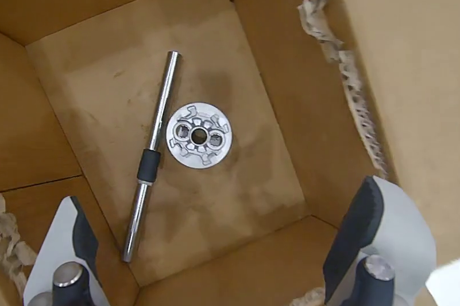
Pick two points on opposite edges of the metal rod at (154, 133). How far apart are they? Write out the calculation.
Physical size ~ 23.0 cm
Endpoints: (128, 262), (172, 51)
Size in pixels = sqrt((172 - 128)**2 + (262 - 51)**2) = 216 px
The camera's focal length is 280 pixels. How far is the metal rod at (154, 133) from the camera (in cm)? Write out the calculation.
Distance from the camera = focal length * physical size / size in pixels = 280 * 23.0 / 216 = 29.8 cm
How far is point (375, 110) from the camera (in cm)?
16.8
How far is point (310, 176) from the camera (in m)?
0.29
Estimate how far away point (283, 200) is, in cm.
32.9
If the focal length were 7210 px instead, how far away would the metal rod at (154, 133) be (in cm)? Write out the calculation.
Distance from the camera = focal length * physical size / size in pixels = 7210 * 23.0 / 216 = 767.7 cm
